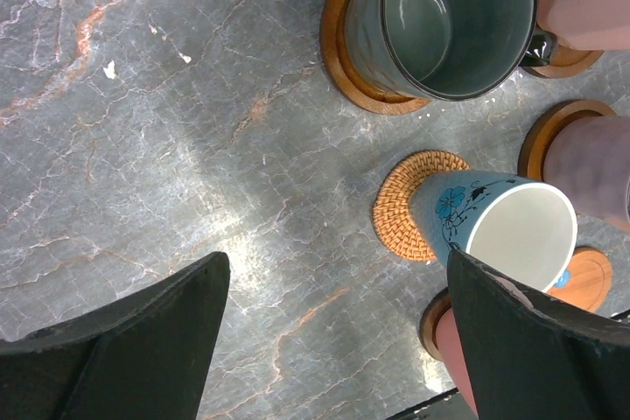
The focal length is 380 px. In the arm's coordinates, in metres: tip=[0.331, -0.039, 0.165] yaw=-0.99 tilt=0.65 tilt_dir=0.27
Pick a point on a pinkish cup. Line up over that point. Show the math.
Pinkish cup: at (625, 162)
Going straight down, the gripper lands at: (292, 184)
Error right in the image ≈ 0.224 m
Error up in the image ≈ 0.020 m
Image right, in the arm's axes = (cos(yaw), sin(yaw)) = (cos(-0.99), sin(-0.99)) = (0.549, -0.836)
Image up, in the arm's axes = (-sin(yaw), cos(yaw)) = (0.836, 0.549)
Move = error right * image right + error up * image up = 0.224 * (0.549, -0.836) + 0.020 * (0.836, 0.549) = (0.140, -0.176) m
Goal = tip + move = (0.331, -0.039) + (0.140, -0.176) = (0.471, -0.215) m
Distance to move = sqrt(0.140^2 + (-0.176)^2) = 0.225 m
Already lined up (within 0.02 m)? 0.225 >= 0.02, so no
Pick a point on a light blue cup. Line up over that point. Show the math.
Light blue cup: at (478, 213)
Going straight down, the gripper lands at: (292, 184)
Error right in the image ≈ 0.093 m
Error up in the image ≈ -0.002 m
Image right, in the arm's axes = (cos(yaw), sin(yaw)) = (cos(-0.99), sin(-0.99)) = (0.549, -0.836)
Image up, in the arm's axes = (-sin(yaw), cos(yaw)) = (0.836, 0.549)
Move = error right * image right + error up * image up = 0.093 * (0.549, -0.836) + (-0.002) * (0.836, 0.549) = (0.049, -0.079) m
Goal = tip + move = (0.331, -0.039) + (0.049, -0.079) = (0.380, -0.118) m
Distance to move = sqrt(0.049^2 + (-0.079)^2) = 0.093 m
Already lined up (within 0.02 m)? 0.093 >= 0.02, so no
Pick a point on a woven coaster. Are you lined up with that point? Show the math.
Woven coaster: at (395, 227)
Going straight down, the gripper lands at: (292, 184)
Error right in the image ≈ 0.087 m
Error up in the image ≈ -0.041 m
Image right, in the arm's axes = (cos(yaw), sin(yaw)) = (cos(-0.99), sin(-0.99)) = (0.549, -0.836)
Image up, in the arm's axes = (-sin(yaw), cos(yaw)) = (0.836, 0.549)
Move = error right * image right + error up * image up = 0.087 * (0.549, -0.836) + (-0.041) * (0.836, 0.549) = (0.013, -0.095) m
Goal = tip + move = (0.331, -0.039) + (0.013, -0.095) = (0.344, -0.134) m
Distance to move = sqrt(0.013^2 + (-0.095)^2) = 0.096 m
Lined up (within 0.02 m)? 0.096 >= 0.02, so no
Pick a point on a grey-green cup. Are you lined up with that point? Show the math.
Grey-green cup: at (434, 48)
Going straight down, the gripper lands at: (292, 184)
Error right in the image ≈ 0.106 m
Error up in the image ≈ 0.099 m
Image right, in the arm's axes = (cos(yaw), sin(yaw)) = (cos(-0.99), sin(-0.99)) = (0.549, -0.836)
Image up, in the arm's axes = (-sin(yaw), cos(yaw)) = (0.836, 0.549)
Move = error right * image right + error up * image up = 0.106 * (0.549, -0.836) + 0.099 * (0.836, 0.549) = (0.141, -0.034) m
Goal = tip + move = (0.331, -0.039) + (0.141, -0.034) = (0.472, -0.073) m
Distance to move = sqrt(0.141^2 + (-0.034)^2) = 0.145 m
Lined up (within 0.02 m)? 0.145 >= 0.02, so no
